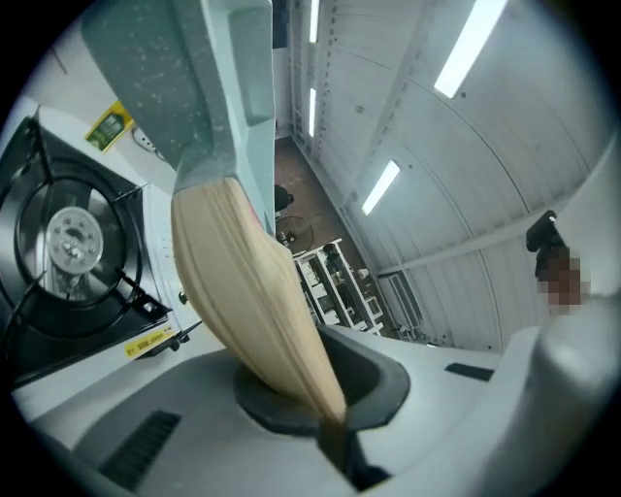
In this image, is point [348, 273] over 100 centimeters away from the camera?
Yep.
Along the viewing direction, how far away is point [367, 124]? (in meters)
1.914 meters.
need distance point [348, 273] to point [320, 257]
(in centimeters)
62.4 centimeters.
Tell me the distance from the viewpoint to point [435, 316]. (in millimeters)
2152 millimeters.
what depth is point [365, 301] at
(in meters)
2.654 meters.
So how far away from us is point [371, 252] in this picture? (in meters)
3.566 meters.
